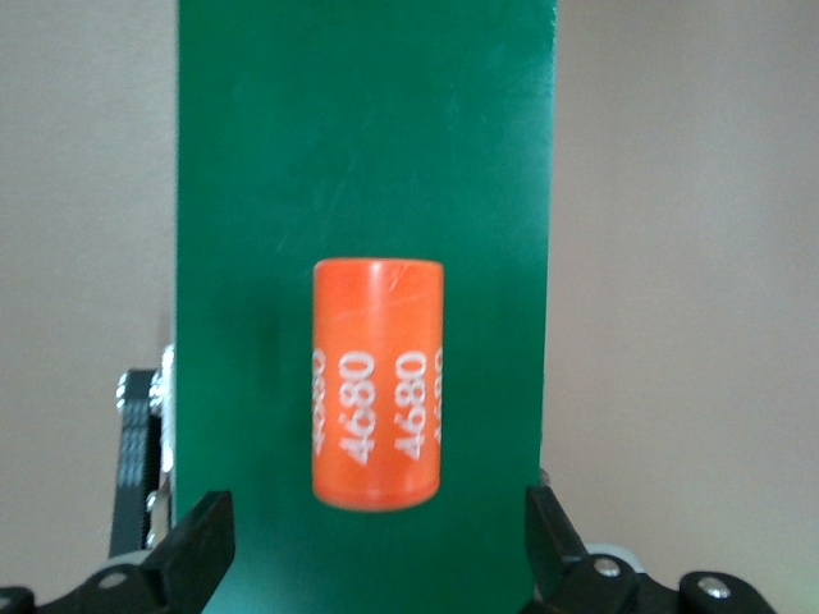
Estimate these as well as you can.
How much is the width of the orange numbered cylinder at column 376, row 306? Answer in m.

approx. 0.04 meters

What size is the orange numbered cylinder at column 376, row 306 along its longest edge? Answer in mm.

approx. 78 millimeters

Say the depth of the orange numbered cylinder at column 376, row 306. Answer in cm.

approx. 15 centimeters

